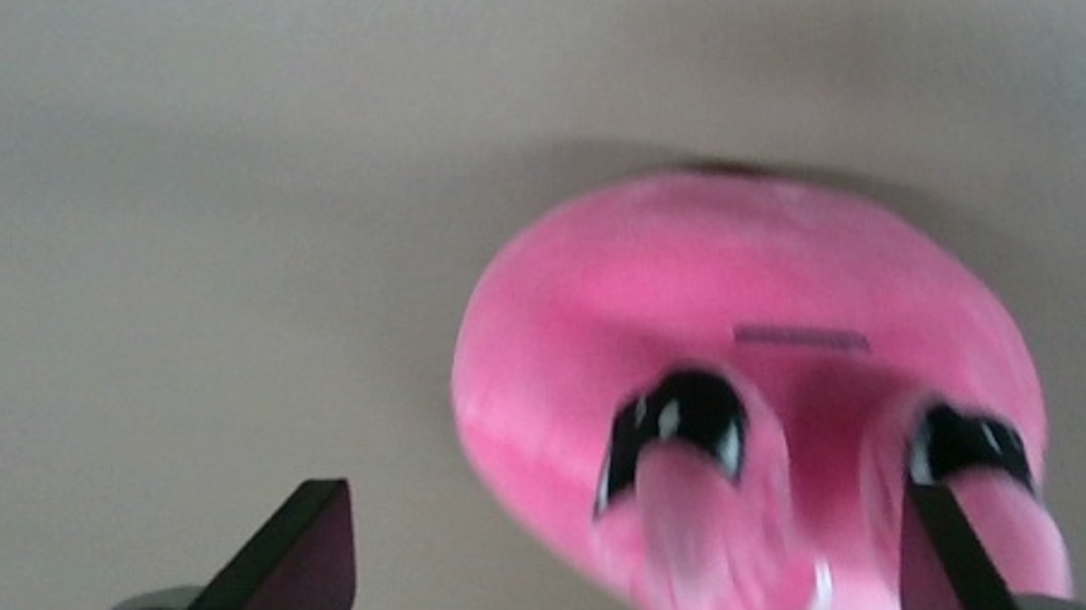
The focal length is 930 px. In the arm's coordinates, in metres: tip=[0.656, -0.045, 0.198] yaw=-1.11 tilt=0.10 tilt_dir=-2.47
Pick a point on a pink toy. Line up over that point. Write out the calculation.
Pink toy: at (750, 416)
Going straight down, the gripper lands at: (634, 429)
Error right in the picture ≈ 0.026 m
Error up in the picture ≈ 0.001 m
Picture right, in the arm's axes = (cos(yaw), sin(yaw)) = (cos(-1.11), sin(-1.11)) = (0.445, -0.896)
Picture up, in the arm's axes = (-sin(yaw), cos(yaw)) = (0.896, 0.445)
Move = error right · picture right + error up · picture up = 0.026 · (0.445, -0.896) + 0.001 · (0.896, 0.445) = (0.012, -0.023) m
Goal = tip + move = (0.656, -0.045) + (0.012, -0.023) = (0.668, -0.068) m
Distance to move = √(0.012² + (-0.023)²) = 0.026 m
Already lined up (within 0.02 m)? 0.026 ≥ 0.02, so no
